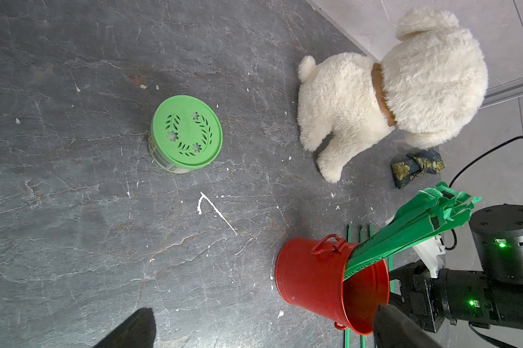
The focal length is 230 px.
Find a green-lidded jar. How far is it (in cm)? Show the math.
Position in the image: (187, 131)
Edge pixels: (151, 128), (222, 142)
Span in pixels = sqrt((222 - 151)**2 + (142 - 128)**2) = 72 px
Actual span ~ 6.6 cm
Distance = focal length * actual span / span in pixels = 230 * 6.6 / 72 = 21.1 cm
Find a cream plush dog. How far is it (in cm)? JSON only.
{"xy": [427, 83], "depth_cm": 26.4}
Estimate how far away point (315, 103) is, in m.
0.339
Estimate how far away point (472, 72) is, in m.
0.249
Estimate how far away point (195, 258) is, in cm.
26.5
